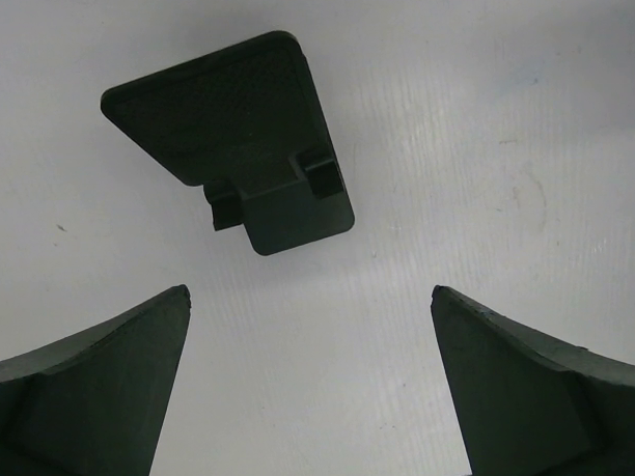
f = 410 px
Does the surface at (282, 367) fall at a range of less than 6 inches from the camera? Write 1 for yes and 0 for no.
0
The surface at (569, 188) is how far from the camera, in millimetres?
260 millimetres
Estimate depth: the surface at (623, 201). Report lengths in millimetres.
262 millimetres
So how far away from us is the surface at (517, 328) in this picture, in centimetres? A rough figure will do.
10 centimetres
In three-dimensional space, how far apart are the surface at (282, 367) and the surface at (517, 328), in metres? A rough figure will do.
0.23 metres
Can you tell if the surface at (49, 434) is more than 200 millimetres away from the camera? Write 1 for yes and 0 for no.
0
